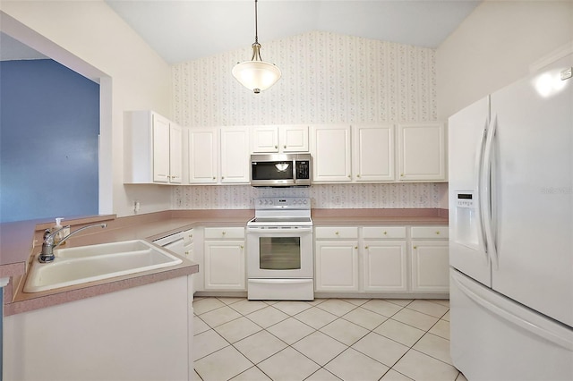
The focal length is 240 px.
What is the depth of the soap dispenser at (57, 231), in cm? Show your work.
Edge pixels: (61, 217), (56, 245)
Real size ≈ 17.8 cm
Size in the image = √((61 - 56)² + (245 - 217)²) = 28 px
Depth = focal length × real size / size in the image = 240 × 17.8 / 28 = 152.6 cm
